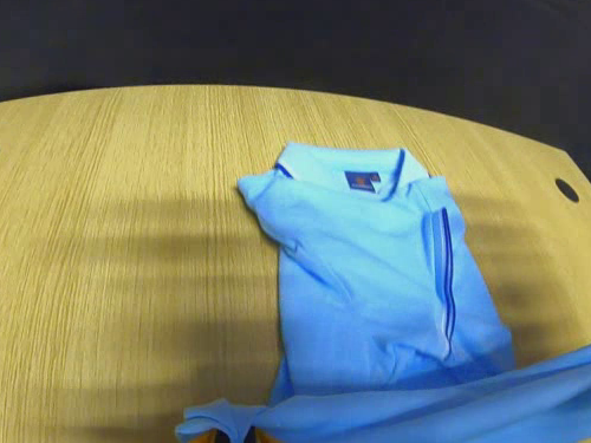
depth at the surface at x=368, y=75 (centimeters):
49
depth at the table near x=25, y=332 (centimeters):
22
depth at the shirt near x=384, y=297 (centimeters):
29
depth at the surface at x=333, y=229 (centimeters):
32
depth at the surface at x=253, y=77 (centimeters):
48
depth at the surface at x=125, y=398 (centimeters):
21
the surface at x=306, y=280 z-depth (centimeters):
30
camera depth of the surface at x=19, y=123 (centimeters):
40
